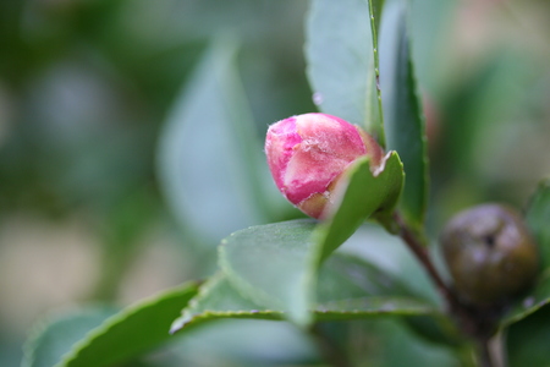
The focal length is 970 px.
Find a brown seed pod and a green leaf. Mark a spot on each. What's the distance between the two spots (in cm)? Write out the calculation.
Brown seed pod: at (489, 253), depth: about 18.4 cm
Green leaf: at (333, 296), depth: about 18.2 cm
Gap in the image plane: about 3.1 cm
Depth gap = 18.4 - 18.2 = 0.2 cm
Total distance = sqrt(gap in the image plane^2 + depth gap^2) = sqrt(3.1^2 + 0.2^2) = 3.1 cm
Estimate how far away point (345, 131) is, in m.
0.158
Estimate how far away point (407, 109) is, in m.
0.178
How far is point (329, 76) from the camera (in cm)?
17.9
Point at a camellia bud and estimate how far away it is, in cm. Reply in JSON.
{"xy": [315, 157], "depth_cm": 15.4}
